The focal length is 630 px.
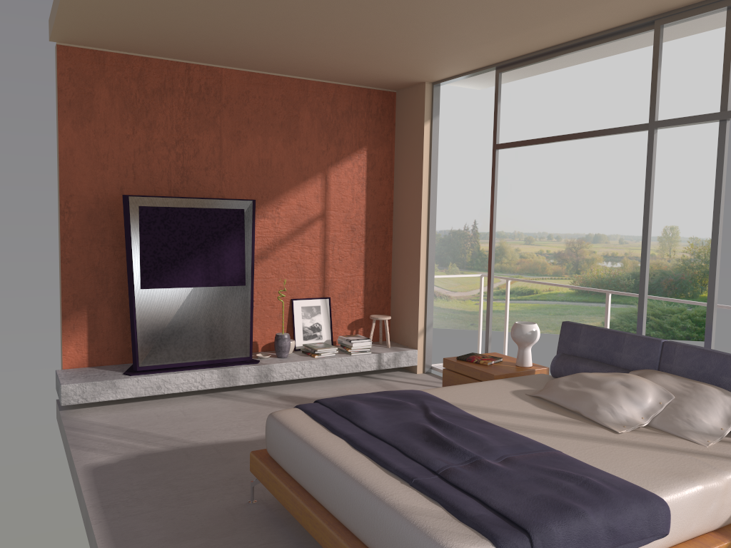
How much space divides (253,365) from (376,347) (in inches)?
61.6

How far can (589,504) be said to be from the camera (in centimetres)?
246

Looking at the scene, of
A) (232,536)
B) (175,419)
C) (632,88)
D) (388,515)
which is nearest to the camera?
(388,515)

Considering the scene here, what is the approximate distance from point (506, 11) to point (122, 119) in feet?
11.6

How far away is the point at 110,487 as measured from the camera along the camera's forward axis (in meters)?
3.90

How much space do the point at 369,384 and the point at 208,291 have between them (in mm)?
1881

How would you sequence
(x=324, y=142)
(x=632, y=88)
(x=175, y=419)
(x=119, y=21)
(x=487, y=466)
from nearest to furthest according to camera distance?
1. (x=487, y=466)
2. (x=119, y=21)
3. (x=175, y=419)
4. (x=324, y=142)
5. (x=632, y=88)

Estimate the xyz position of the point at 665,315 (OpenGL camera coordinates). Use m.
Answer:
(10.67, -1.48, -22.51)

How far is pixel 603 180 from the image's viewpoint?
22.5 m

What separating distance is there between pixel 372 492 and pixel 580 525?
816 mm

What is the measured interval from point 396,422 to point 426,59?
12.1ft

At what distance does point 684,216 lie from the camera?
2213 centimetres

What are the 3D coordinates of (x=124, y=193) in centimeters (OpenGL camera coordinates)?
(-224, 75, -587)

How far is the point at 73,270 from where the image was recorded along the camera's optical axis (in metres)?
5.72

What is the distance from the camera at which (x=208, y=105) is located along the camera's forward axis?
6.19 meters

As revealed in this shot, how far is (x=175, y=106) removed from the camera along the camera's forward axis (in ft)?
19.8

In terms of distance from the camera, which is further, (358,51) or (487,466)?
(358,51)

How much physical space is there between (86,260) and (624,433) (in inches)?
185

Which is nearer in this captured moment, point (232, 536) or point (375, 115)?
point (232, 536)

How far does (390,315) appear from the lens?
743 cm

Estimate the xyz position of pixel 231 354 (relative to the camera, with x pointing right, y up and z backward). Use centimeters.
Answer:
(-127, -77, -601)

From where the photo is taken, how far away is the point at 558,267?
23000 mm

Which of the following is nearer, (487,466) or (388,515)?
(388,515)
